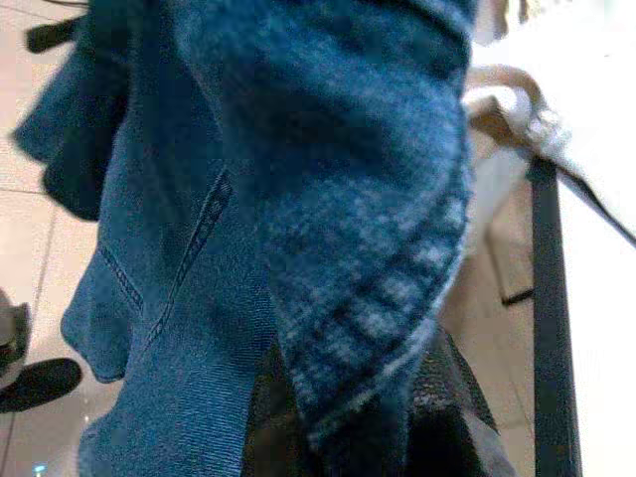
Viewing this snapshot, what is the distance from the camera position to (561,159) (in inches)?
8.08

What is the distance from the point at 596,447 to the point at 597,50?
0.20 meters

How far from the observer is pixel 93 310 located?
0.27 meters

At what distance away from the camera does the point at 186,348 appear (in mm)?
121

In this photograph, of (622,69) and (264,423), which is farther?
(622,69)

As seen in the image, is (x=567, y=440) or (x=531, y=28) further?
(x=531, y=28)

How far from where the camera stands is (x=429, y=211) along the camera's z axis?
0.06m

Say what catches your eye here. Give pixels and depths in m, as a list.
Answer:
- cloth [338,249]: 0.057 m

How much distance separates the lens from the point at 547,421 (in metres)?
0.14

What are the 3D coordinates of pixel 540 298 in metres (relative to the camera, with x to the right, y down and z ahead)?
(0.102, 0.028, 0.177)

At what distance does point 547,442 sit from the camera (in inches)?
5.42

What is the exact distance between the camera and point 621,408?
0.15 metres

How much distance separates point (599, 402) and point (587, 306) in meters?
0.04

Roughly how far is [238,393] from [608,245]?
0.20 meters

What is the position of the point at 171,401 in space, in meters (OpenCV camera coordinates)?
(-0.041, 0.048, 0.115)

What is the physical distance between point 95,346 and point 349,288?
0.951ft

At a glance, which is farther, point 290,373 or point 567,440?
point 567,440

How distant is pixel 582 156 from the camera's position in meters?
0.20
